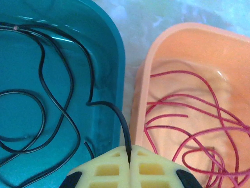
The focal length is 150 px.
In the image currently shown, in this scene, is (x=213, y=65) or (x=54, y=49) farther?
(x=213, y=65)

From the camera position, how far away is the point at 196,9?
0.701 feet

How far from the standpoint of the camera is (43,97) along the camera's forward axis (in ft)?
0.522

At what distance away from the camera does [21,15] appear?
13.4cm

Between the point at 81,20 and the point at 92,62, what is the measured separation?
0.155 ft

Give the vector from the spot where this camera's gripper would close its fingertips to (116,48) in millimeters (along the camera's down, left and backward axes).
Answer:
(-72, 9, -27)

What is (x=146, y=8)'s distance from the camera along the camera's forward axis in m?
0.196

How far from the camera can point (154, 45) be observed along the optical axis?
0.126 metres

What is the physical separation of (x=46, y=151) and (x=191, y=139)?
176 millimetres

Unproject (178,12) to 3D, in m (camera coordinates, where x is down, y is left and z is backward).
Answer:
(-0.112, -0.072, -0.207)

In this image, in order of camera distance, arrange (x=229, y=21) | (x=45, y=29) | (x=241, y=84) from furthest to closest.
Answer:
(x=229, y=21)
(x=241, y=84)
(x=45, y=29)

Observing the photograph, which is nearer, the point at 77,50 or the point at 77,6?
the point at 77,6

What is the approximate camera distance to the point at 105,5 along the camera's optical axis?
0.183m

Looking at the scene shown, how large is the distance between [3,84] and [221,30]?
0.219 metres

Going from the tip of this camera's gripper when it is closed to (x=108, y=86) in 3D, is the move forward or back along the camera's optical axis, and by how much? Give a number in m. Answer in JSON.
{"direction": "forward", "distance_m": 0.045}

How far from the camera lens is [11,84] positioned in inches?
5.99

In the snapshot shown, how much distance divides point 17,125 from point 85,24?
12.1 cm

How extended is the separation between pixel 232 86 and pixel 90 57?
19.5 cm

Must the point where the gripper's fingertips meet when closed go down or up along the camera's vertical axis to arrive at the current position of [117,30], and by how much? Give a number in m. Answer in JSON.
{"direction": "up", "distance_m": 0.086}

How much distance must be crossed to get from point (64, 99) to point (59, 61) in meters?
0.041

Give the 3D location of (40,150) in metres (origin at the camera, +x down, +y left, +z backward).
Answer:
(0.058, 0.090, -0.158)

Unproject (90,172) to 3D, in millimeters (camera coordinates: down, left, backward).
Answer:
(33, 15, -64)

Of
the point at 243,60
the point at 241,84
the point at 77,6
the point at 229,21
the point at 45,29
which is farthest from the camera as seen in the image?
the point at 229,21

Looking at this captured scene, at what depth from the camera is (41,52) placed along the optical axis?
0.159 m

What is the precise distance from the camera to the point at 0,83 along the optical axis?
150 mm

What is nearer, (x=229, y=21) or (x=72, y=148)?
(x=72, y=148)

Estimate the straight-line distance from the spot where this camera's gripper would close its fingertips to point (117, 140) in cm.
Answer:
2.4
